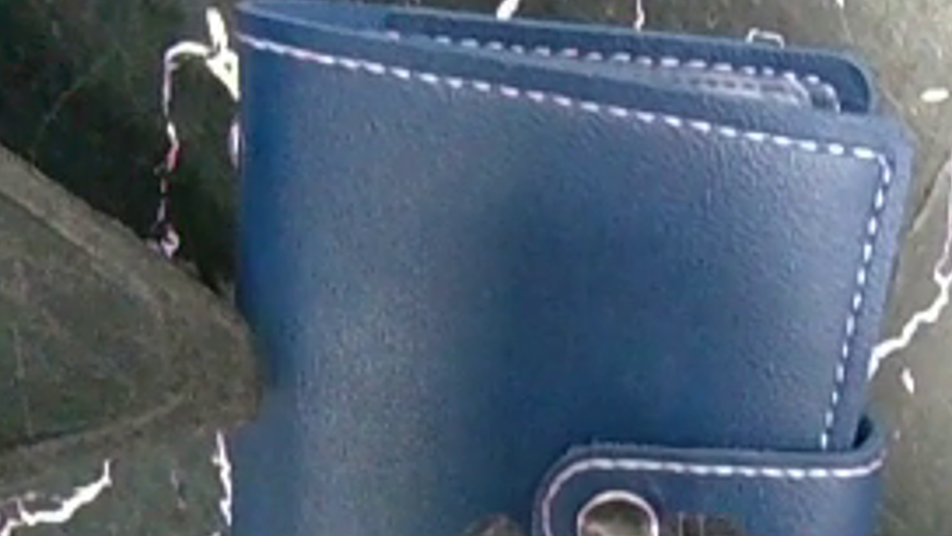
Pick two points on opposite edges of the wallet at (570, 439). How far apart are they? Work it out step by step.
Actual size ~ 6.9 cm
Opposite edges: (262, 411), (879, 469)
Size in pixels = sqrt((879 - 262)**2 + (469 - 411)**2) = 620 px
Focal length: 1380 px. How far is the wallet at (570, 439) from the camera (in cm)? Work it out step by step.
Depth = focal length * actual size / size in pixels = 1380 * 6.9 / 620 = 15.4 cm
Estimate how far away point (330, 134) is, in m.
0.139
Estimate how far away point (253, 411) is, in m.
0.155
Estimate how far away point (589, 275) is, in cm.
14.3
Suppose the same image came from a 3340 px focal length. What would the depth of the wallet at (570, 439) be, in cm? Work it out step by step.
Depth = focal length * actual size / size in pixels = 3340 * 6.9 / 620 = 37.2 cm
